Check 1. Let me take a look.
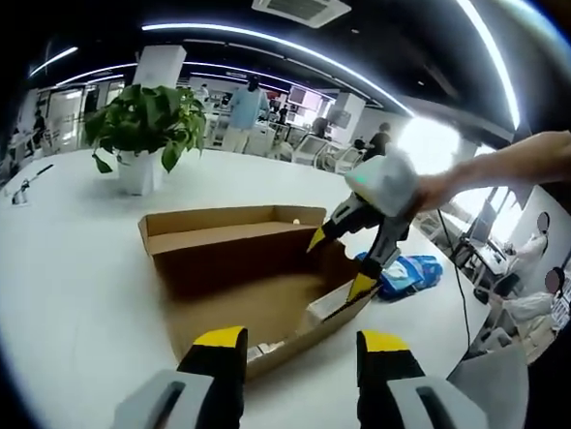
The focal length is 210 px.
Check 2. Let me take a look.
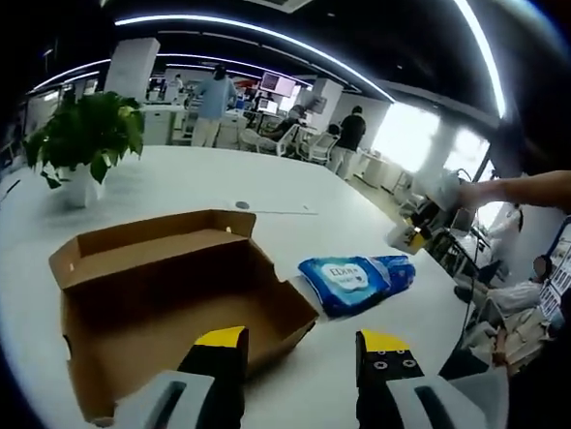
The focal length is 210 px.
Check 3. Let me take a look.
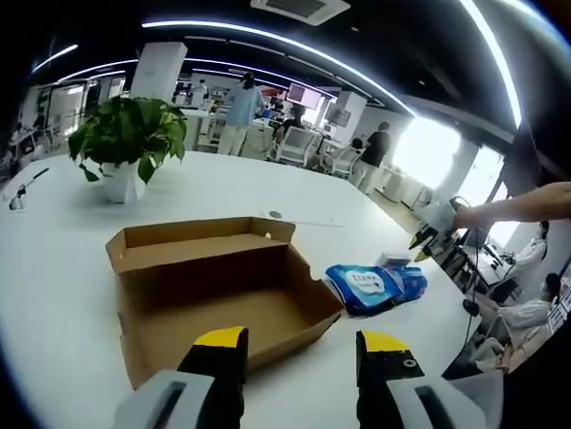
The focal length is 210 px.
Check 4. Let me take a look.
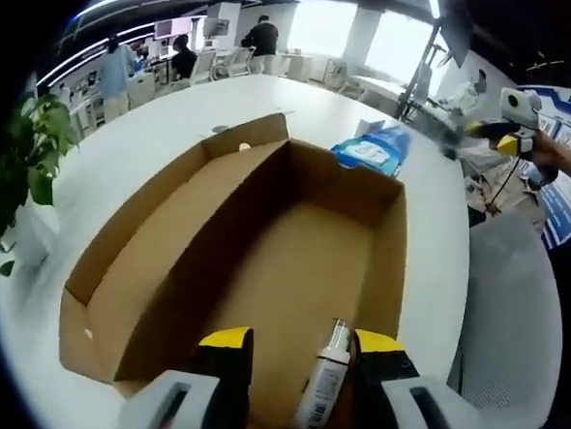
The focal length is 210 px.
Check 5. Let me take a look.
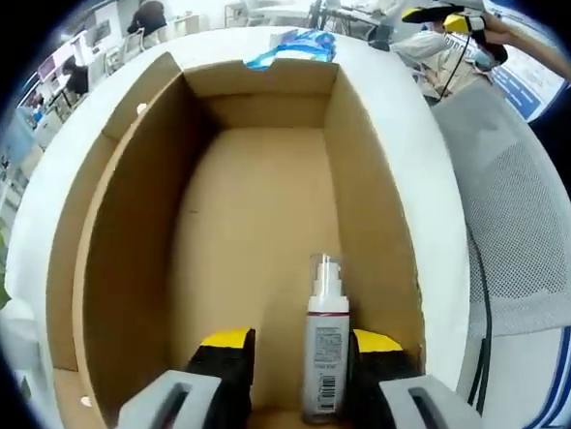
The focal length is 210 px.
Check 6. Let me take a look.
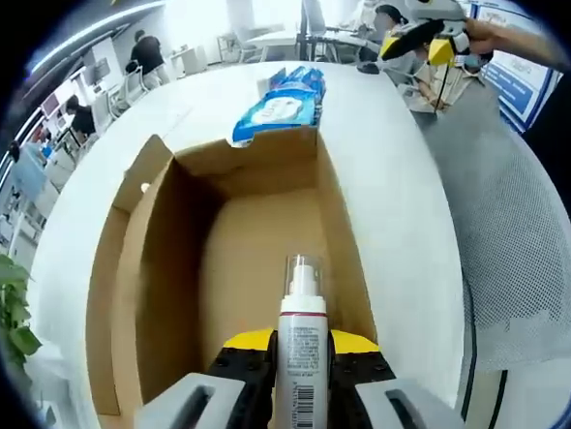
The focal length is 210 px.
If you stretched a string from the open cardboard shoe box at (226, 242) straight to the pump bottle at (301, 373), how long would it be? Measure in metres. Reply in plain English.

distance from the open cardboard shoe box at (226, 242) to the pump bottle at (301, 373) is roughly 0.17 meters

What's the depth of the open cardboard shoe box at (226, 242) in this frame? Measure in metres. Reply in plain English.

From the lens, the open cardboard shoe box at (226, 242) is about 0.23 meters away.

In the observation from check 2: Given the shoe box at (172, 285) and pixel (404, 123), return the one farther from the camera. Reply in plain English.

Of the pair the shoe box at (172, 285) and pixel (404, 123), the one farther out is pixel (404, 123).

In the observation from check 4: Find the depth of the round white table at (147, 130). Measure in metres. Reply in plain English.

The range from the camera to the round white table at (147, 130) is 0.43 meters.

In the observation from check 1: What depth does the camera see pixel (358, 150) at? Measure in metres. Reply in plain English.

Pixel (358, 150) lies at roughly 2.85 meters from the camera.

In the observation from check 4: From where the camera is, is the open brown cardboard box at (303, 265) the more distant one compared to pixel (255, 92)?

No.

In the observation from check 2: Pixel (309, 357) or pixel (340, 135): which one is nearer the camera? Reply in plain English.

Between pixel (309, 357) and pixel (340, 135), the lens is nearest to pixel (309, 357).

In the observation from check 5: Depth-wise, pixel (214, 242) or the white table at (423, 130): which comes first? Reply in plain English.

Weighing pixel (214, 242) against the white table at (423, 130) for camera distance, the nearer is pixel (214, 242).

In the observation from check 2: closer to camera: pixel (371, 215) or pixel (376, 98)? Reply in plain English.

Looking at pixel (371, 215) and pixel (376, 98), the camera sits closer to pixel (371, 215).

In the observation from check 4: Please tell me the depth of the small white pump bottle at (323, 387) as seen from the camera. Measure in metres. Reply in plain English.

The distance between the lens and the small white pump bottle at (323, 387) is 0.12 meters.

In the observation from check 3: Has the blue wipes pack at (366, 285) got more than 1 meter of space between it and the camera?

No.

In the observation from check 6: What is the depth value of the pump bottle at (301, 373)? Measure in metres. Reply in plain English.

The pump bottle at (301, 373) has a depth from the camera of 0.08 meters.

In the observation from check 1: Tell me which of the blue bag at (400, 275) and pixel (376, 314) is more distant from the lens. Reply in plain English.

Of the pair the blue bag at (400, 275) and pixel (376, 314), the one farther out is the blue bag at (400, 275).

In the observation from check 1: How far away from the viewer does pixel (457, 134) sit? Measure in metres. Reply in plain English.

In camera coordinates, pixel (457, 134) has a depth of 3.01 meters.

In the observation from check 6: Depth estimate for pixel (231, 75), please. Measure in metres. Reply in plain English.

Pixel (231, 75) lies at roughly 0.59 meters from the camera.

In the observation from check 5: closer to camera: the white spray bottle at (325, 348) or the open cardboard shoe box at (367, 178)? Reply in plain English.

Between the white spray bottle at (325, 348) and the open cardboard shoe box at (367, 178), the one more in the foreground is the white spray bottle.

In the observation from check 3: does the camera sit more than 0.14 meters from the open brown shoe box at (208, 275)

Yes.

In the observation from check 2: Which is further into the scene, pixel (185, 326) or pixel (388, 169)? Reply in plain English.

In terms of distance to the camera, between pixel (185, 326) and pixel (388, 169) the larger belongs to pixel (388, 169).

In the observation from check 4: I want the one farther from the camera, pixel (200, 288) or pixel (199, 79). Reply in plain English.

Between pixel (200, 288) and pixel (199, 79), the more distant from the lens is pixel (199, 79).

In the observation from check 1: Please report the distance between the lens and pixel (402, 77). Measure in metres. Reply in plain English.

From where the picture was taken, pixel (402, 77) is about 2.92 meters away.

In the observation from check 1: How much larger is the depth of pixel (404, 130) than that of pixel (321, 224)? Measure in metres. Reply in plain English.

Pixel (404, 130) is farther from the camera than pixel (321, 224) by 3.81 meters.

